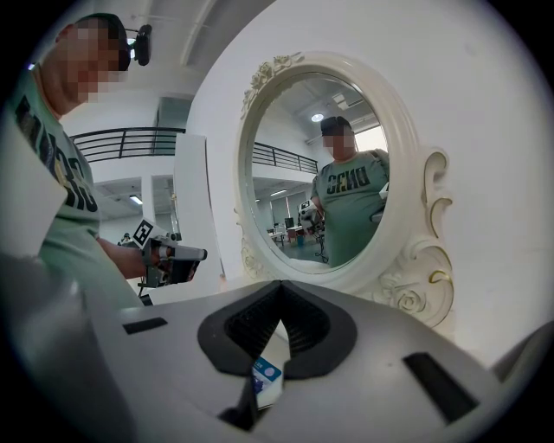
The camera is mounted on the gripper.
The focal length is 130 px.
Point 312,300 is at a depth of seven centimetres.
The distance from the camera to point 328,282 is twenty-six centimetres.
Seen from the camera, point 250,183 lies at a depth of fifty-one centimetres.
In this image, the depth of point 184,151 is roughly eighty-seven centimetres.
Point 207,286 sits ninety centimetres from the camera.
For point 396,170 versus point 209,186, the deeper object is point 209,186.
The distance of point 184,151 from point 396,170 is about one hundred twenty-nine centimetres.
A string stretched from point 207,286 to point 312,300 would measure one hundred fourteen centimetres.
